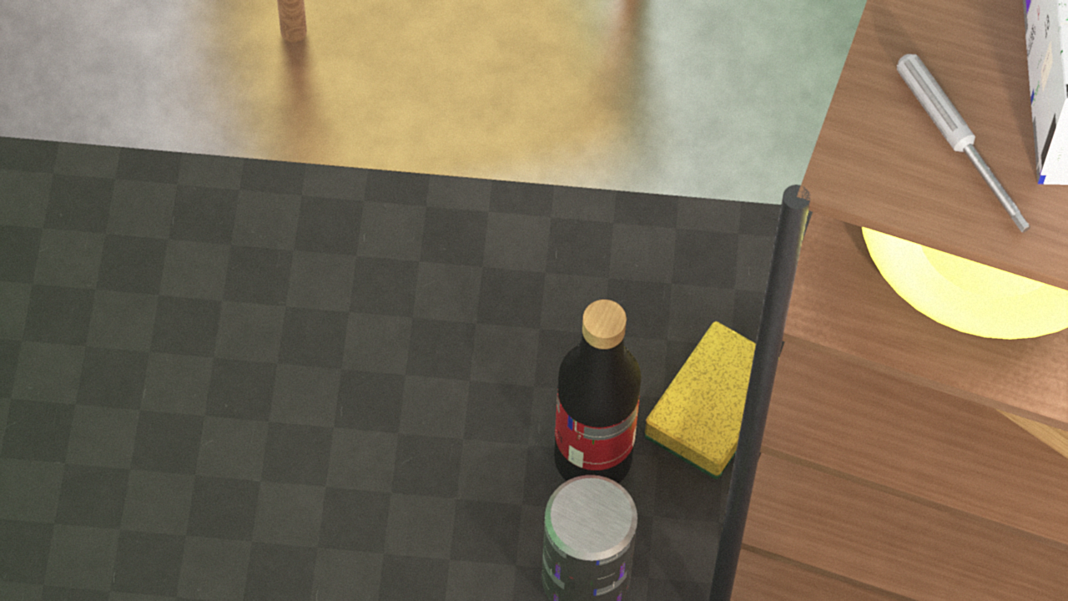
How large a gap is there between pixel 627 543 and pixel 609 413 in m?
0.096

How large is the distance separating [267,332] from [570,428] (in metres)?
0.281

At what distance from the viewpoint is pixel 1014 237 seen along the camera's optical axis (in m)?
1.672

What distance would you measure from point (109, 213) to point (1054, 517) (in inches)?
33.22

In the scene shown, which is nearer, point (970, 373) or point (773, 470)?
point (970, 373)

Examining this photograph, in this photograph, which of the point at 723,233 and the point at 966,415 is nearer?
the point at 966,415

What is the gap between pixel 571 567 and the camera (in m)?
2.183

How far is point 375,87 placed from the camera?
3193 mm

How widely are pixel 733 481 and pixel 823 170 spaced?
37.9 cm

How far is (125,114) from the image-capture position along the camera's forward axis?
317.2 cm

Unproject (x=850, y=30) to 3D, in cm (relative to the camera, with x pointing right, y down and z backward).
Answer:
(33.6, -28.6, -323.4)

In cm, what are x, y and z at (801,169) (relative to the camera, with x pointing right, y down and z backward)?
(27.7, -13.5, -315.6)

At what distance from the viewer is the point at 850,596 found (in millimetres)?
2270

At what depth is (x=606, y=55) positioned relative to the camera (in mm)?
3215

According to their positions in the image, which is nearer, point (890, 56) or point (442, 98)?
point (890, 56)

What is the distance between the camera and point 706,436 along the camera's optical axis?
2.306 meters

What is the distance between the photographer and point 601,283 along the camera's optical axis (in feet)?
7.869

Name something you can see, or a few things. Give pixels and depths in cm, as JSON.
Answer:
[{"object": "bottle", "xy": [597, 399], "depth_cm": 218.4}, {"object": "screwdriver", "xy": [953, 127], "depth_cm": 168.7}]
